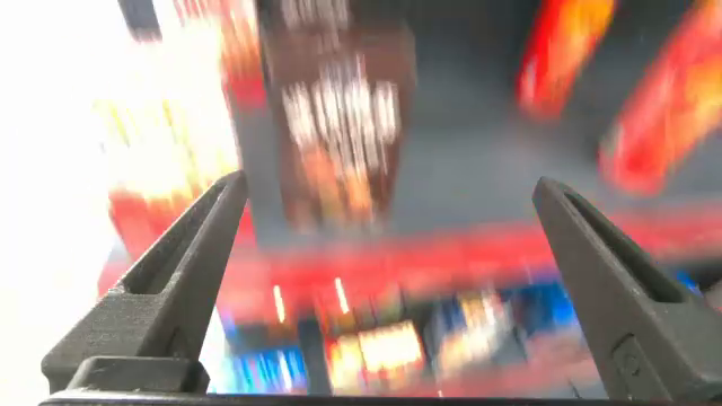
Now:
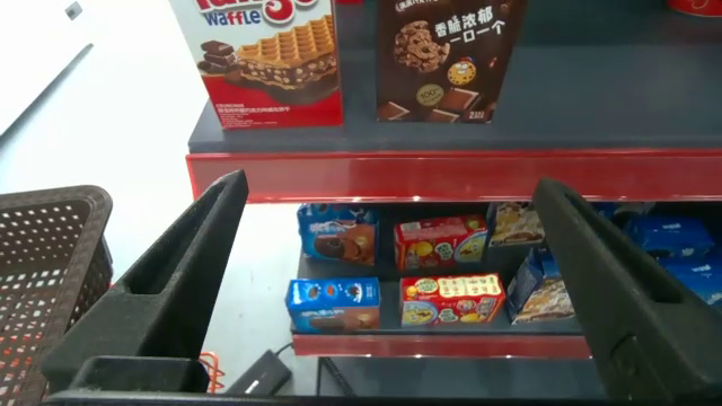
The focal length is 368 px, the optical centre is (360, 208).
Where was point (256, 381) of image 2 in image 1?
out of view
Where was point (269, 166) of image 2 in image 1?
hidden
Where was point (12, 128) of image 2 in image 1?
out of view
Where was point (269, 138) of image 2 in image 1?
hidden
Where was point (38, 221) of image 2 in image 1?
out of view
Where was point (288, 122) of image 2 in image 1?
hidden
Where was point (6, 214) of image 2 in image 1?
out of view
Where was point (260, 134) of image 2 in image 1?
hidden
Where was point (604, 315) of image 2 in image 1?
on the gripper
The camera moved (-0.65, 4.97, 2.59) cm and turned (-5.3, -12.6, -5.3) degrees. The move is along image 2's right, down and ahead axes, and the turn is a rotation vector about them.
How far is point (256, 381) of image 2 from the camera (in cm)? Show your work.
Match in image 1: out of view, so can't triangulate
Estimated depth ≈ 104.7 cm
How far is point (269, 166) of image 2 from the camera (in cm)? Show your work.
Match in image 1: hidden, so can't triangulate
Estimated depth ≈ 29.6 cm
